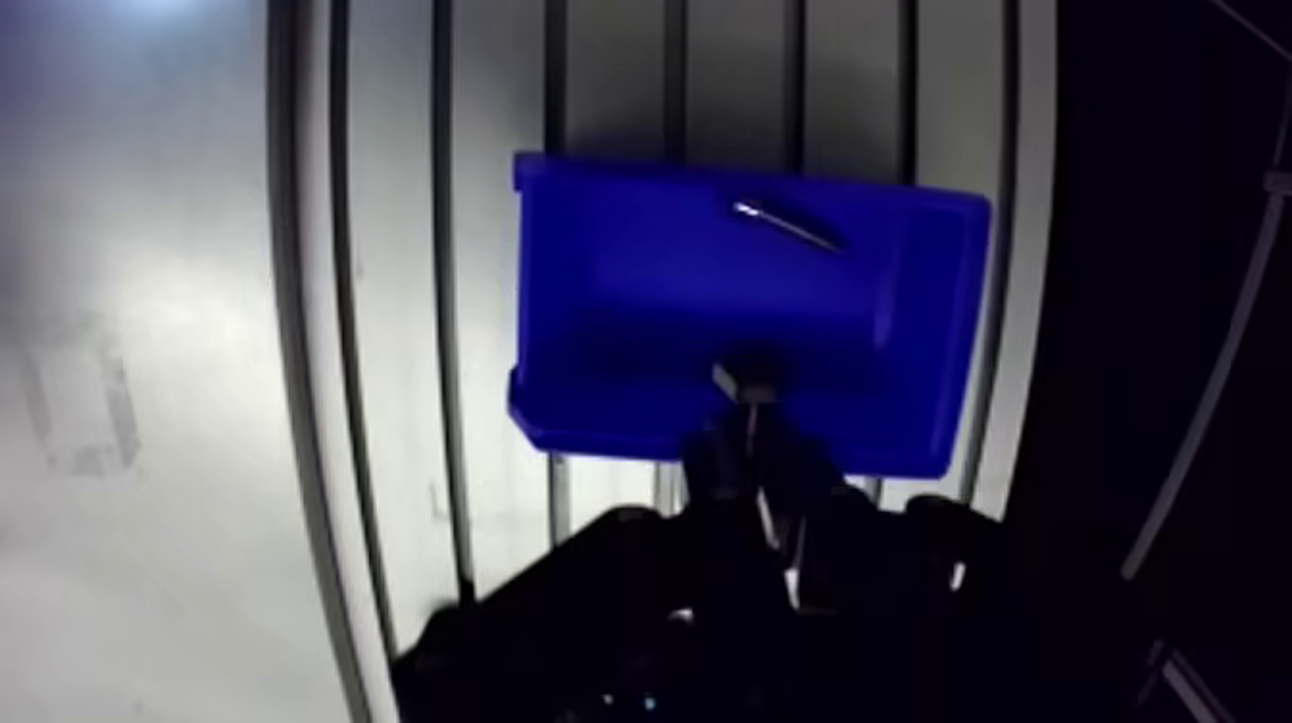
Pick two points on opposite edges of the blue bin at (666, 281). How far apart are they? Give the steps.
True size ≈ 16.9 cm
Edge pixels: (519, 300), (973, 339)
Size in pixels = √((973 − 519)² + (339 − 300)²) = 456 px
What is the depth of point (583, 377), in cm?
30.3
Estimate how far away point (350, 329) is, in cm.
33.4
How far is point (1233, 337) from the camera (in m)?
1.179
